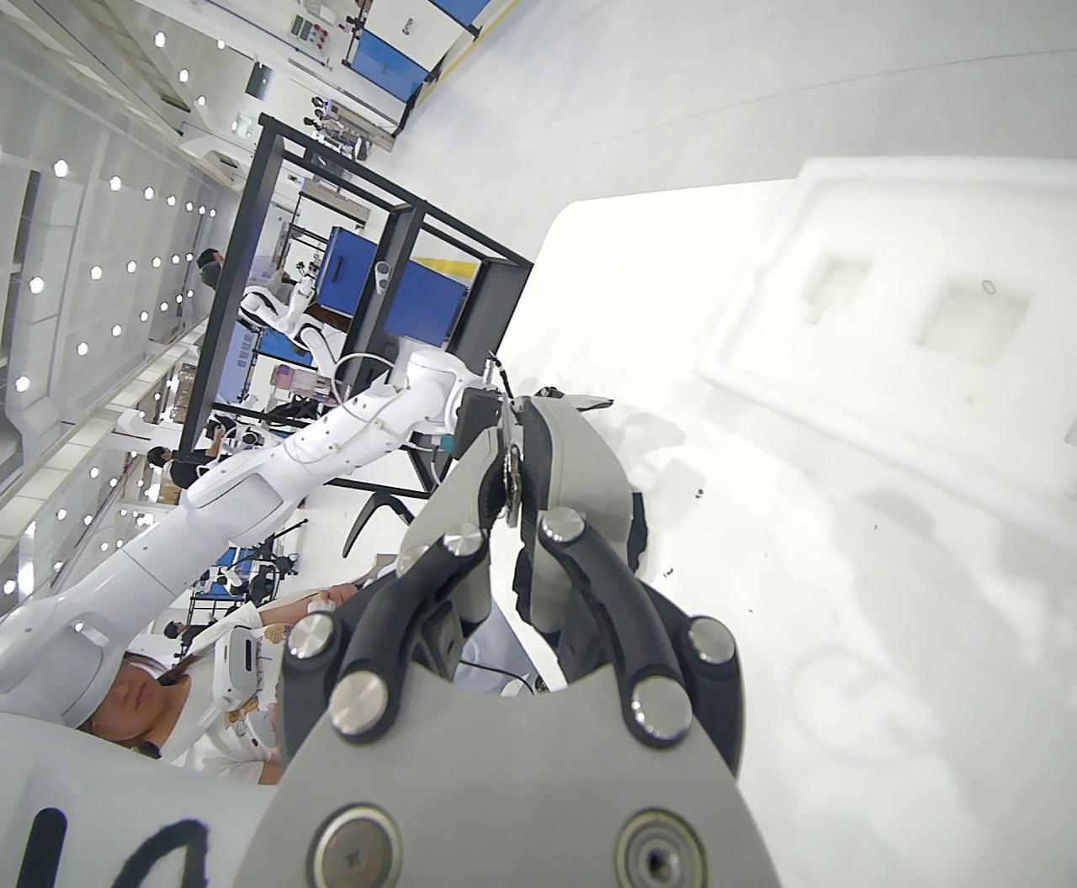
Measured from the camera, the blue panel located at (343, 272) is 197.3 centimetres away.
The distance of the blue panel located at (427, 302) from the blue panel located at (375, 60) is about 472.8 centimetres.
